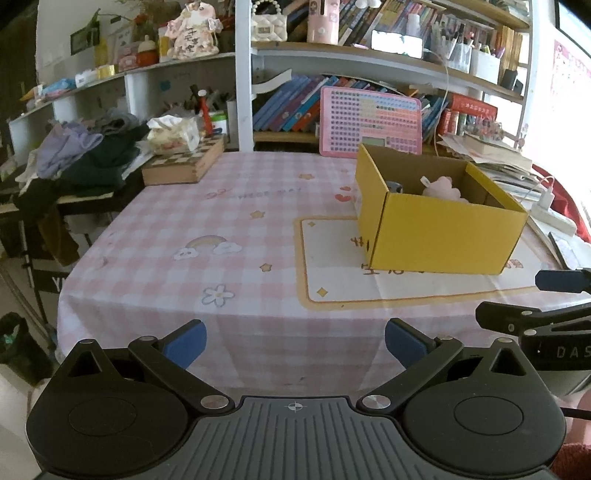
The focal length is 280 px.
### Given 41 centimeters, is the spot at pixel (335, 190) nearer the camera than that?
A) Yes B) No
B)

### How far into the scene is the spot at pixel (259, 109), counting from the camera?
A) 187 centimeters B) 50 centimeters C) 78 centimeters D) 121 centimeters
C)

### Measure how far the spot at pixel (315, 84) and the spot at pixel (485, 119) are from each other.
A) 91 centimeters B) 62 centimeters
B)

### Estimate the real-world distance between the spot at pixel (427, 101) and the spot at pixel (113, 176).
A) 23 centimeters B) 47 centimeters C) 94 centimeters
C)

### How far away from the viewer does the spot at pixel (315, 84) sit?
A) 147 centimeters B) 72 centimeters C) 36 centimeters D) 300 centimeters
B)

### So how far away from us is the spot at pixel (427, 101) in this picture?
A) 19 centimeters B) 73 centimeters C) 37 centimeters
B)

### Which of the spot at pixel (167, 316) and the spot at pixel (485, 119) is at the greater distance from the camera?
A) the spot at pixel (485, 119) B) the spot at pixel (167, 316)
A)

